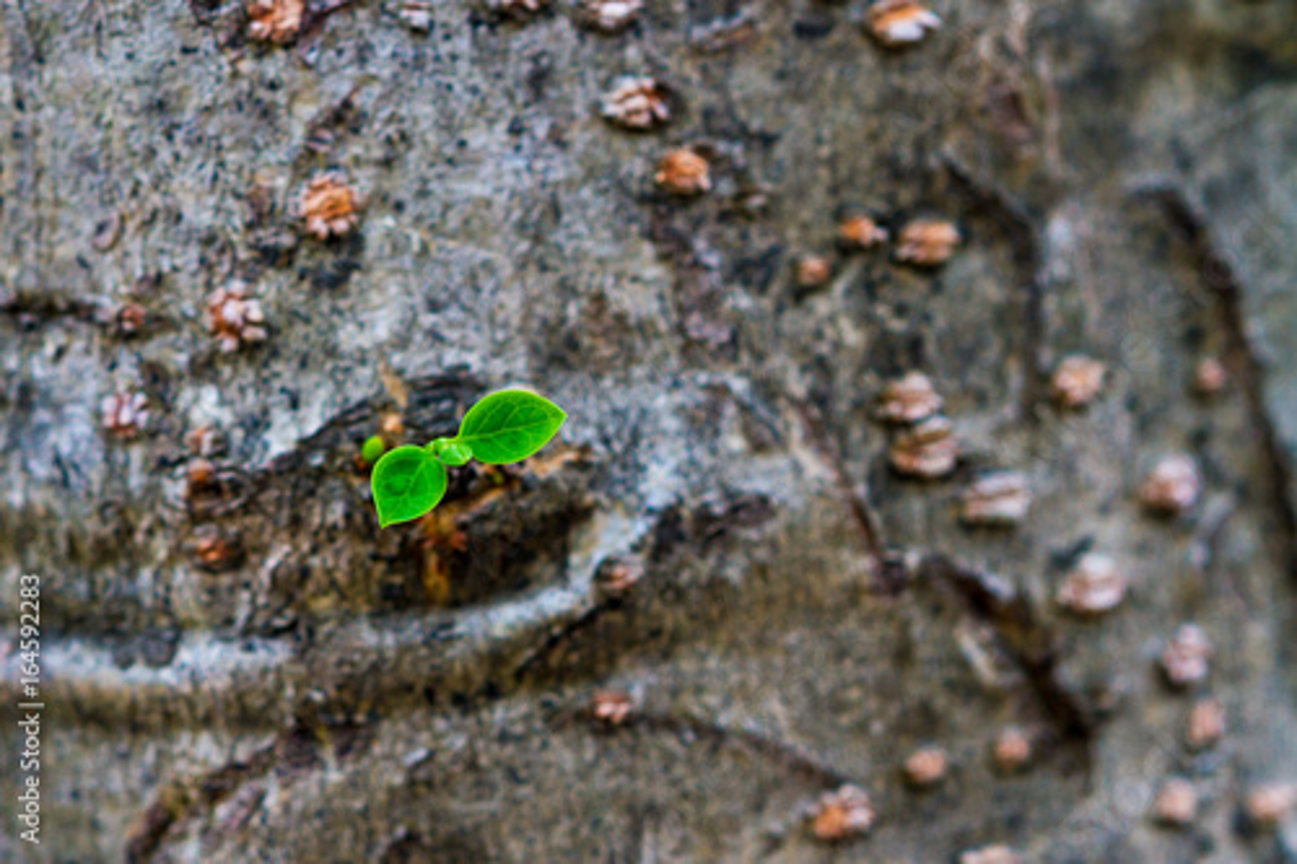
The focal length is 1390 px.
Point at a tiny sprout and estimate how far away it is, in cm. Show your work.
Position in the image: (473, 439)
Opposite edges: (374, 502), (551, 403)
Size in the image = √((551 − 374)² + (502 − 403)²) = 203 px
Physical size ≈ 2.5 cm
Depth = focal length × physical size ÷ size in the image = 1390 × 2.5 ÷ 203 = 17.1 cm
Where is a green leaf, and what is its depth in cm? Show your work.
Position in the image: (509, 426)
Opposite edges: (455, 439), (564, 413)
Size in the image = √((564 − 455)² + (439 − 413)²) = 112 px
Physical size ≈ 1.4 cm
Depth = focal length × physical size ÷ size in the image = 1390 × 1.4 ÷ 112 = 17.4 cm
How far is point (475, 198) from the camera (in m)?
0.189
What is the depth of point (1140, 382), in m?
0.228
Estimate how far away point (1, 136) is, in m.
0.189
